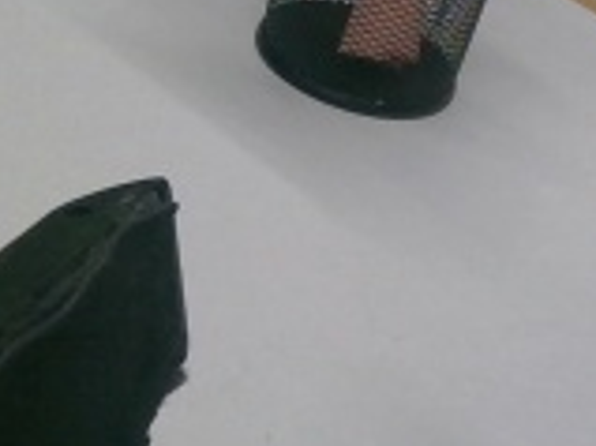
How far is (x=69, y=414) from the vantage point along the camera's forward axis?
0.235 ft

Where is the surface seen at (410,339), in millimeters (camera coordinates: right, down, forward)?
(31, 31, 222)

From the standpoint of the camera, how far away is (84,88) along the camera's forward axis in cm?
27.7

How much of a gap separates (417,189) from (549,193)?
5.6 centimetres

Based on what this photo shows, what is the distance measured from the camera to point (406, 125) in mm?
308

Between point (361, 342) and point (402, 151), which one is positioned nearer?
point (361, 342)

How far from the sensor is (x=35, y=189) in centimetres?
23.5

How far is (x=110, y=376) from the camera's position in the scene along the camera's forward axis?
0.077 m

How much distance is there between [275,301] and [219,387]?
32mm

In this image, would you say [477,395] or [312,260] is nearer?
[477,395]

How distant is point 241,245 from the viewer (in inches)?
9.26

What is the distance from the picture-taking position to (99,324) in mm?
75

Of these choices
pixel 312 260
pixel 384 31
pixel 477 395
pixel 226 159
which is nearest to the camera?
pixel 477 395

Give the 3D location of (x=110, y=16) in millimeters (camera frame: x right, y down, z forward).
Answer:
(-67, -76, 316)

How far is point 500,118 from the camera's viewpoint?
1.089 ft

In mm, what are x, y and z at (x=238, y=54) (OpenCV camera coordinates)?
(-21, -64, 317)

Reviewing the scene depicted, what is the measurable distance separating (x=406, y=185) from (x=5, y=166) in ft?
0.391

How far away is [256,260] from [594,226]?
12.9cm

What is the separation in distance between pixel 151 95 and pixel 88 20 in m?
0.048

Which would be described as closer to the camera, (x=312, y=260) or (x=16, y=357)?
(x=16, y=357)

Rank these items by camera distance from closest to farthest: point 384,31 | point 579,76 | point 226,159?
point 226,159
point 384,31
point 579,76

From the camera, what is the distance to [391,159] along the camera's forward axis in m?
0.288

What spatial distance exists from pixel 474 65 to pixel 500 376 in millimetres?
189
